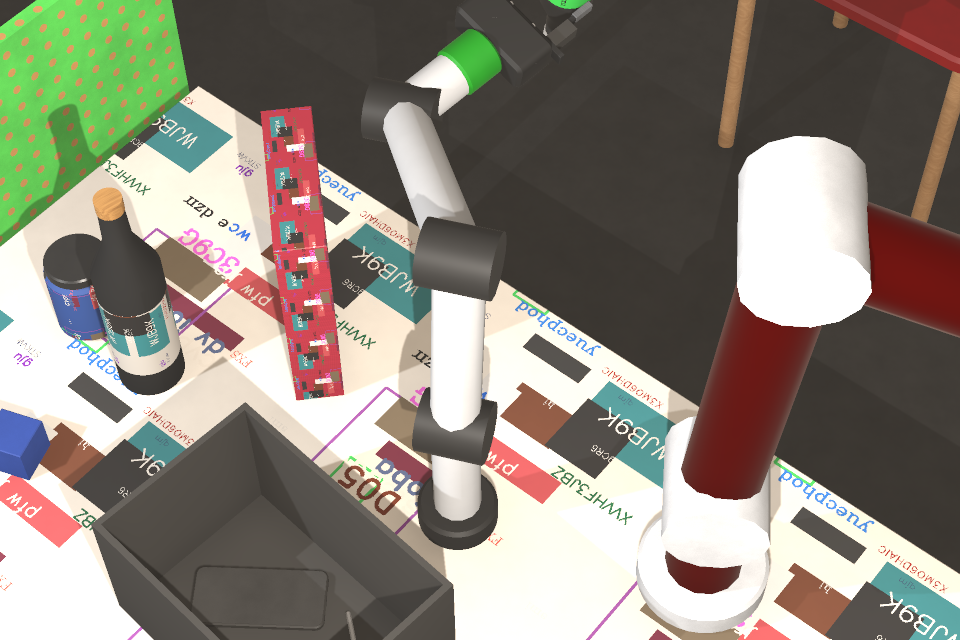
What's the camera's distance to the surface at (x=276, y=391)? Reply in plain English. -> Measured from the camera, the surface at (x=276, y=391) is 209 cm away.
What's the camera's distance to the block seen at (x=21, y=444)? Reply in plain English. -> Measured from the camera, the block seen at (x=21, y=444) is 199 cm away.
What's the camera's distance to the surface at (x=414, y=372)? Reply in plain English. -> Measured from the camera, the surface at (x=414, y=372) is 211 cm away.
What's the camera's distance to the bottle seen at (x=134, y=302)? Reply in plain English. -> Measured from the camera, the bottle seen at (x=134, y=302) is 195 cm away.
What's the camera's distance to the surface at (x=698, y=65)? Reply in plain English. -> Measured from the camera, the surface at (x=698, y=65) is 339 cm away.
